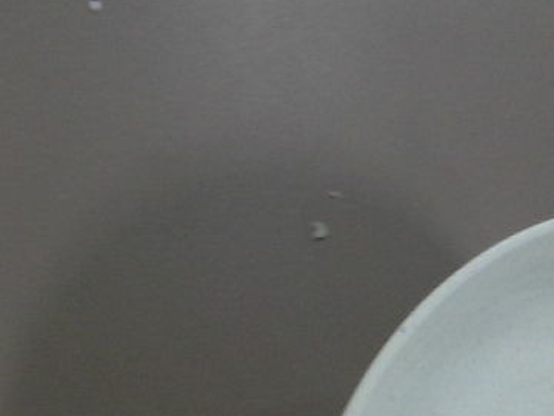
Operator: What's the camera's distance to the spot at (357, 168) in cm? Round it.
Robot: about 27 centimeters
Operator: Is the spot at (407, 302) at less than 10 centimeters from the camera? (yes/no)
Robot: no
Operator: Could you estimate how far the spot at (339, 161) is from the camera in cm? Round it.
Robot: about 27 centimeters
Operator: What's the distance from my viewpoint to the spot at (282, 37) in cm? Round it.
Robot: about 27 centimeters
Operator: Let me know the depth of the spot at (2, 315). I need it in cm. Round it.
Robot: about 20 centimeters
